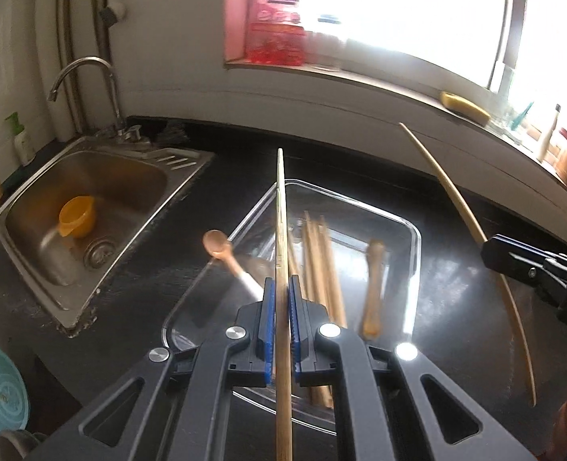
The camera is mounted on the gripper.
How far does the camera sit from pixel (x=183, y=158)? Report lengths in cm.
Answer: Looks like 43.8 cm.
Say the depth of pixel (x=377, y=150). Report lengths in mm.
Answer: Around 427 mm.
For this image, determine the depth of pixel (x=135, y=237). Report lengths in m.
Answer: Around 0.291 m.
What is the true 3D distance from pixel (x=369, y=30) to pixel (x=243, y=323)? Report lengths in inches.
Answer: Close to 20.5 in.
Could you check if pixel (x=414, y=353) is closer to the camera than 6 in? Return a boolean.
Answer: true
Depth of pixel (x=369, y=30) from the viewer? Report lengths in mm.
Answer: 337 mm from the camera.
